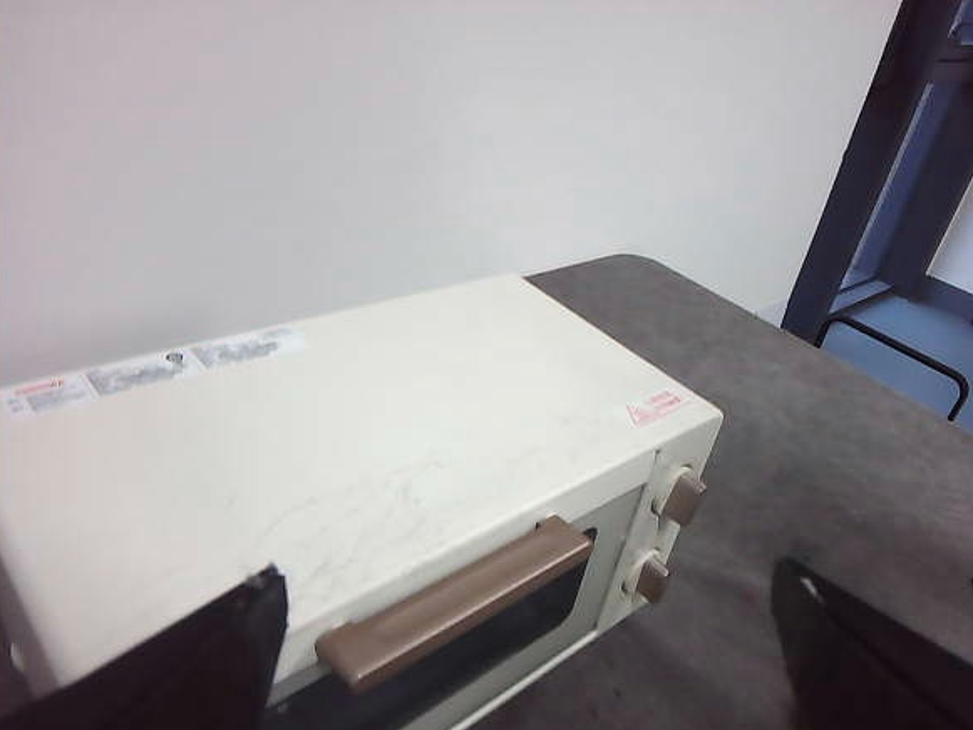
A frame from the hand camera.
> Compared to 1 cm, is the handle wider?
Options: Yes | No
Yes
> dist the handle located at x=454, y=605 to the oven located at x=320, y=454?
Options: 7 cm | 11 cm
11 cm
